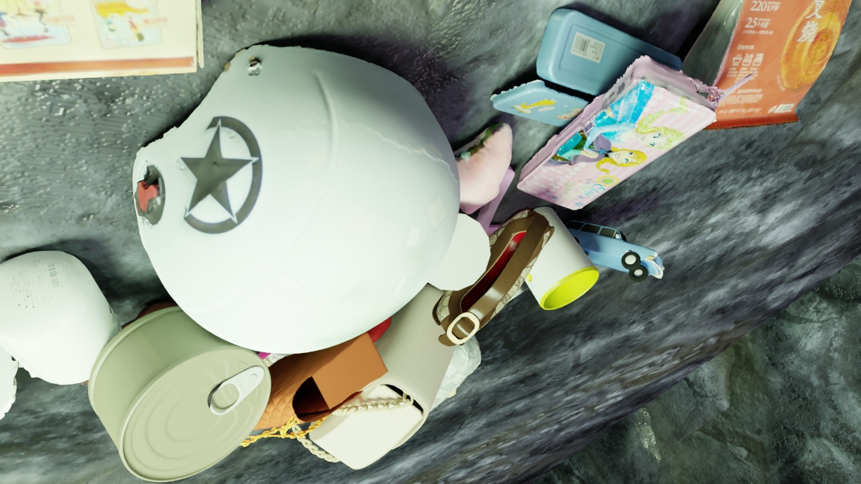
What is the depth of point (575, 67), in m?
0.57
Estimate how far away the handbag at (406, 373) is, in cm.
73.0
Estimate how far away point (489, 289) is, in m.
0.60
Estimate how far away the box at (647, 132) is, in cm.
60.7
